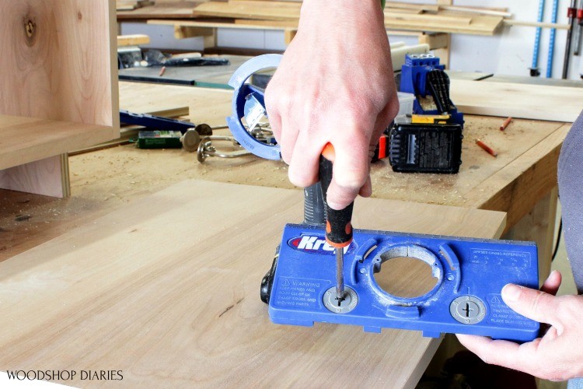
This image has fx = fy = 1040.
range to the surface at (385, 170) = 1.25 m
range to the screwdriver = 0.81 m
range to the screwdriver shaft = 0.83 m
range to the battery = 1.23 m
